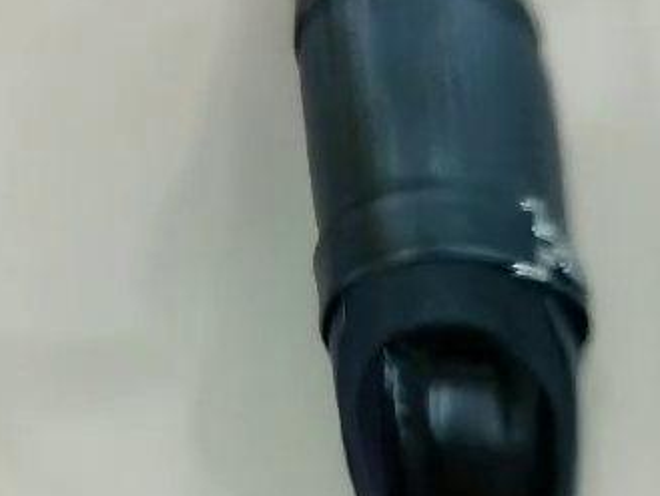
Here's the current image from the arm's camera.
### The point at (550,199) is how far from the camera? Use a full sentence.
The point at (550,199) sits 21.4 cm from the camera.

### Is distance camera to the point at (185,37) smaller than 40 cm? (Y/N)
Y

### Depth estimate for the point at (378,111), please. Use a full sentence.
The distance between the lens and the point at (378,111) is 21.3 cm.

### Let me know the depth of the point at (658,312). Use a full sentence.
Looking through the camera, the point at (658,312) is about 26.8 cm away.

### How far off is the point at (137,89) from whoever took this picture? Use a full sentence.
Measured from the camera, the point at (137,89) is 28.0 cm away.

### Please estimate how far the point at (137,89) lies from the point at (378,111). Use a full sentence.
A straight line from the point at (137,89) to the point at (378,111) would be 11.5 cm long.

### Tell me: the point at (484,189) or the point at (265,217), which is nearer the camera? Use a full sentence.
Depth-wise, of the point at (484,189) and the point at (265,217), the nearer is the point at (484,189).

